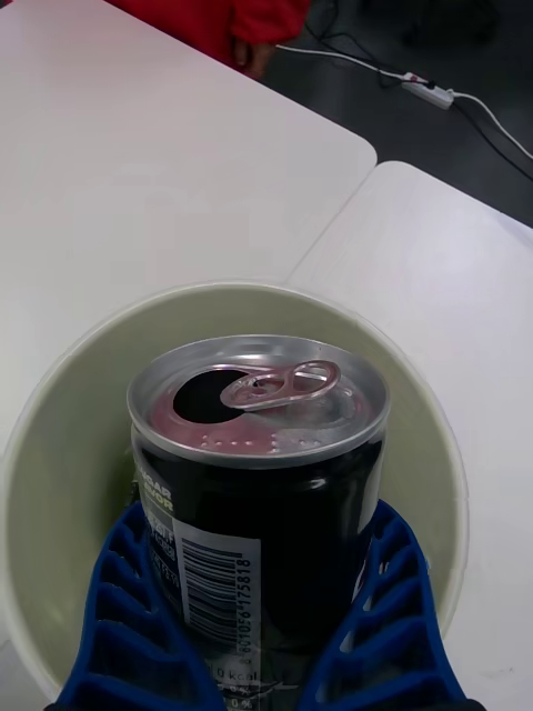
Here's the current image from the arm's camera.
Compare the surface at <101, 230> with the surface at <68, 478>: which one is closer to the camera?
The surface at <68, 478>.
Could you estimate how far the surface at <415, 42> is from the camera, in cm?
Around 204.0 centimeters.
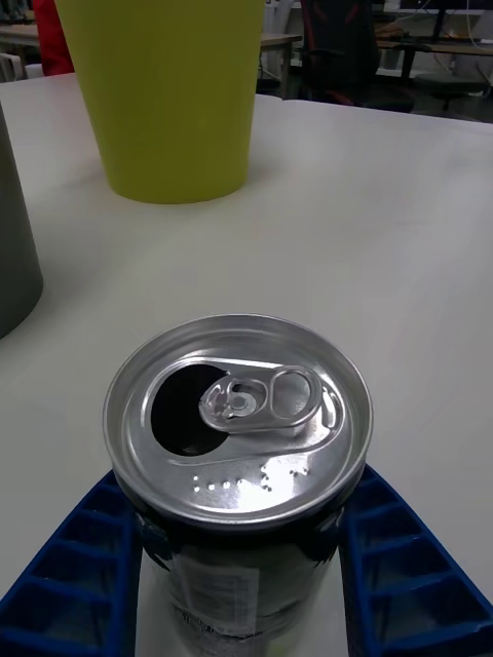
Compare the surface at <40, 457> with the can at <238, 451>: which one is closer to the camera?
The can at <238, 451>.
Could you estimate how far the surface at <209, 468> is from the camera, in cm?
Around 7.2 centimeters.
